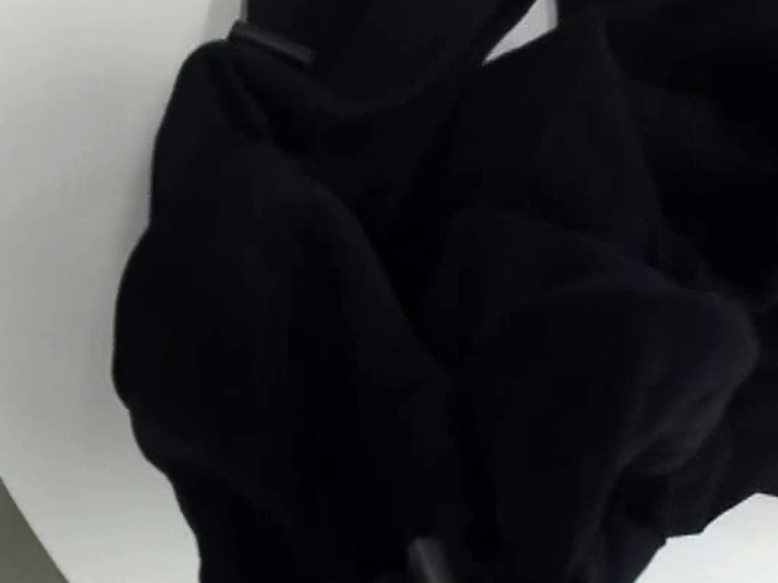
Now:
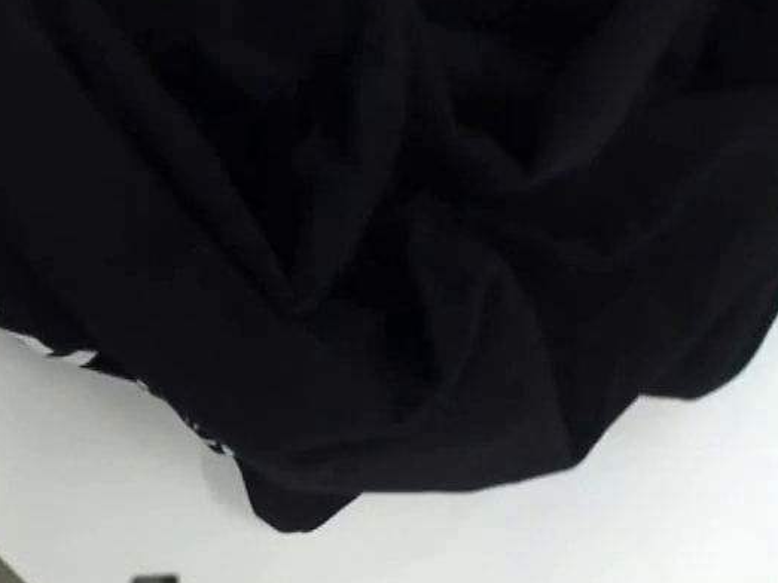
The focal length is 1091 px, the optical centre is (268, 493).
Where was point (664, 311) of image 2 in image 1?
out of view
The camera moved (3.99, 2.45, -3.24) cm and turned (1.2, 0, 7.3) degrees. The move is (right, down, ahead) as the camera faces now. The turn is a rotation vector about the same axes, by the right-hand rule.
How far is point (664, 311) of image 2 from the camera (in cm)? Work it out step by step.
Match in image 1: out of view, so can't triangulate
Estimated depth: about 38.2 cm
